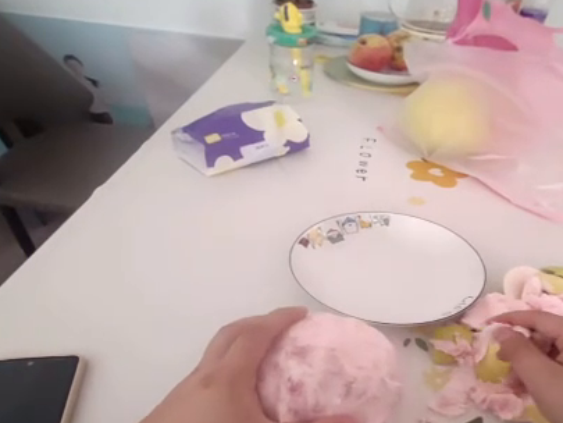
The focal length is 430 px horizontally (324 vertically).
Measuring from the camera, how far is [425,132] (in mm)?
644

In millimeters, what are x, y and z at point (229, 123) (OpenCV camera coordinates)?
(-63, -148, 647)

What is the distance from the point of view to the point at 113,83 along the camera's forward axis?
1.569 metres

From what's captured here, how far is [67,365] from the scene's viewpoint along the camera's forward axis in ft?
1.175

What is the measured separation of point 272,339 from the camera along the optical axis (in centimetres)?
26.4

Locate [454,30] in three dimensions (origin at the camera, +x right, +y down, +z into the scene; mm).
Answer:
(268, -353, 712)

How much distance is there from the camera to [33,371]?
356 millimetres

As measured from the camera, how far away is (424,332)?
1.256ft

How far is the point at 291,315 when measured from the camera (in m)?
0.278

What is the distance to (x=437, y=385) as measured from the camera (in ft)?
1.071

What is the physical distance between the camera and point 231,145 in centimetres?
63.7
